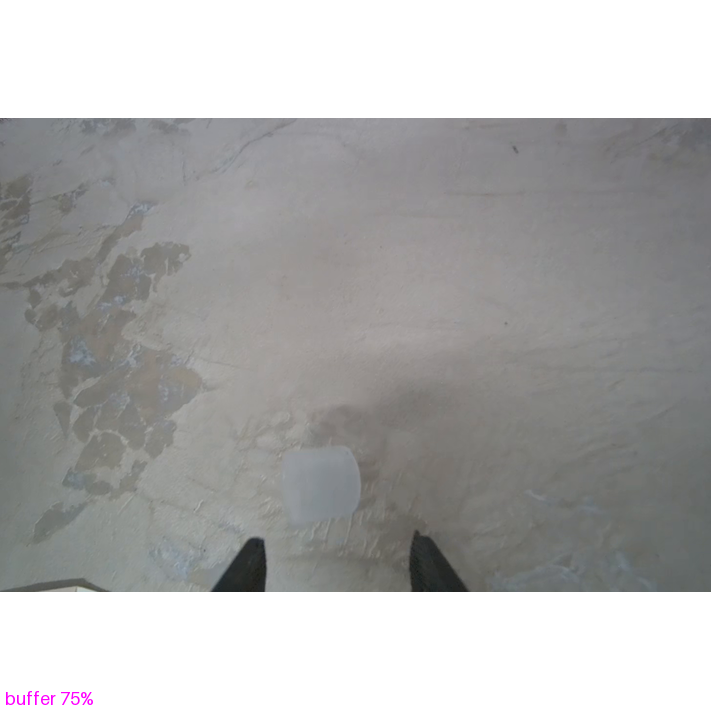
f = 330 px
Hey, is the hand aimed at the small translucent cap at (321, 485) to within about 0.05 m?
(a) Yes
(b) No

a

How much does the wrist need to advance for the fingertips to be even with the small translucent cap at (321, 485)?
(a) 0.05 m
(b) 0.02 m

a

